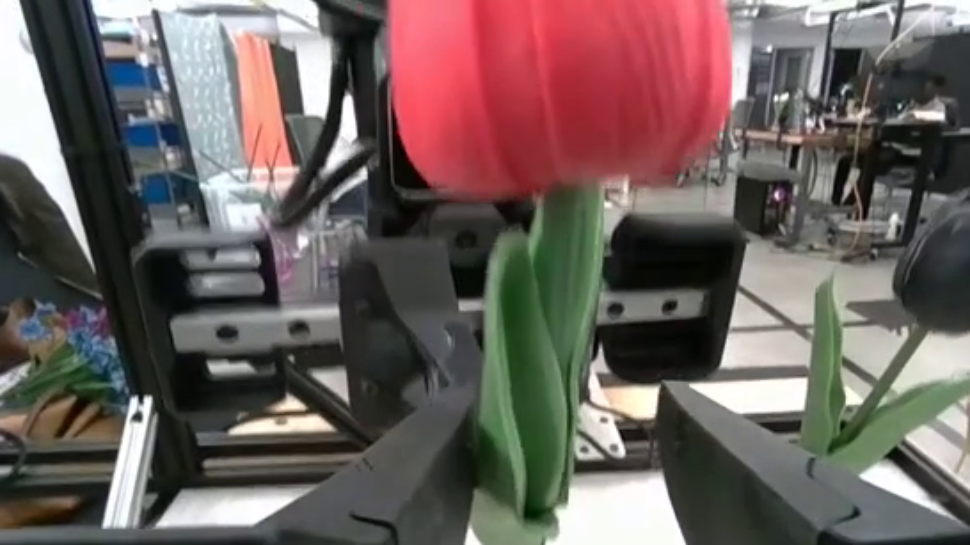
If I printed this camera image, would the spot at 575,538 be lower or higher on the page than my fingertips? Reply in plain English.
In the camera image, the spot at 575,538 appears lower than the fingertips.

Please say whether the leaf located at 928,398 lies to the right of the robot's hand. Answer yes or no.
yes

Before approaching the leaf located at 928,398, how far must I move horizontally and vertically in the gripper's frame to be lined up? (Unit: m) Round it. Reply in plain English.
To line the gripper up with the leaf located at 928,398 in its own frame, it should move 0.14 m right and 0.05 m down.

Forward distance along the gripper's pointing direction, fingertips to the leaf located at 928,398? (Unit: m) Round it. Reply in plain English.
Along where the gripper points, the separation between its tips and the leaf located at 928,398 is 0.09 m.

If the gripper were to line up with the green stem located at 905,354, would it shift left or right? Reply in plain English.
Horizontally, the green stem located at 905,354 is offset from the gripper to the right.

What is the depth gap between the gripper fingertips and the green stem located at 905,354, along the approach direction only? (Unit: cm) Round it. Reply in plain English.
The gripper's remaining advance to be level with the green stem located at 905,354 is 9 cm.

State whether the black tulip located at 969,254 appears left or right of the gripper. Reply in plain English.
In the photo, the black tulip located at 969,254 is found to the right of the gripper.

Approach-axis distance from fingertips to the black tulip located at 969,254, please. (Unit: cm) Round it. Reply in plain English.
The approach-axis offset between the TCP and the black tulip located at 969,254 is 8 cm.

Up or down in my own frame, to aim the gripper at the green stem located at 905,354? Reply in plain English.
For pointing at the green stem located at 905,354, the required vertical shift in the gripper's frame is down.

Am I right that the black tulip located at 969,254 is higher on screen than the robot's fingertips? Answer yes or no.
Yes.

